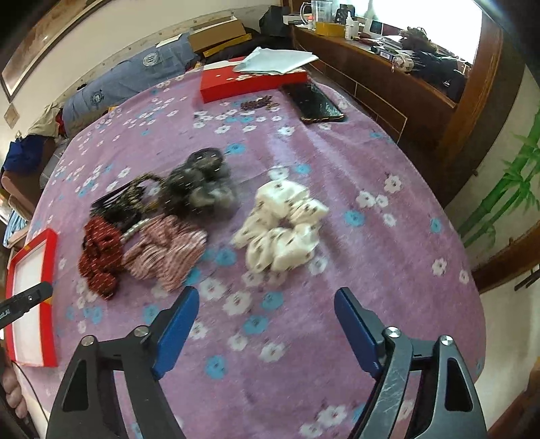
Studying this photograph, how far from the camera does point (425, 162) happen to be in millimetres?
355

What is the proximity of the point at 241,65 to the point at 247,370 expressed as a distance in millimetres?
555

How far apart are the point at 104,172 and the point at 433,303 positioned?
0.566m

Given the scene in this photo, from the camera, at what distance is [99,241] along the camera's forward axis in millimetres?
183

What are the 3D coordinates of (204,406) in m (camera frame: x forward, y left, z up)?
(0.137, 0.058, -0.162)

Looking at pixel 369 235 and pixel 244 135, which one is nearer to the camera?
pixel 369 235

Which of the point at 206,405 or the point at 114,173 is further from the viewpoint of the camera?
the point at 114,173

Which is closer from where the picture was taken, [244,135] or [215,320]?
[215,320]

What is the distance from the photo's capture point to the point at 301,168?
253 mm

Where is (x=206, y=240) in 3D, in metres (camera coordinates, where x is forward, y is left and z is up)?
(0.219, 0.065, -0.008)

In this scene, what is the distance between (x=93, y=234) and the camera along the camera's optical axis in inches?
7.29

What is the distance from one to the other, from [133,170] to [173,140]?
8.8cm

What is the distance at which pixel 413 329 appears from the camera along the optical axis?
0.494 feet

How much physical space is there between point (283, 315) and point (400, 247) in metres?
0.143

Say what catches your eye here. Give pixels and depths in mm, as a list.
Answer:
- white scrunchie [284, 230]: 182 mm

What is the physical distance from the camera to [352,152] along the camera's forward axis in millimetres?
256

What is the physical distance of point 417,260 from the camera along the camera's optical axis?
0.592 ft

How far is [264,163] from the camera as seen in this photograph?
262 mm
